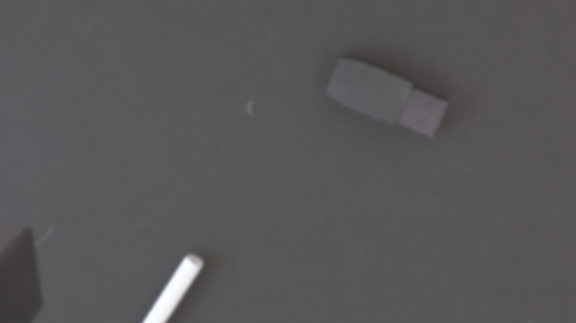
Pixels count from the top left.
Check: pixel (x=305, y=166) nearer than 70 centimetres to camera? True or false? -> True.
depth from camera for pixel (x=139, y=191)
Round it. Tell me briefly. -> The estimated depth of pixel (x=139, y=191) from the camera is 29 centimetres.
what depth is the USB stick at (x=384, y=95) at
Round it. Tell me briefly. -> Relative to the camera, the USB stick at (x=384, y=95) sits at a depth of 27 centimetres.
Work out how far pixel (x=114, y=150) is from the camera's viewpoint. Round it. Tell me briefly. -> The range from the camera to pixel (x=114, y=150) is 29 centimetres.
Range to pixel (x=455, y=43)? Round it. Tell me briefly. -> In camera coordinates, pixel (x=455, y=43) has a depth of 27 centimetres.
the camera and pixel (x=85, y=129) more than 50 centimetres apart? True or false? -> False.
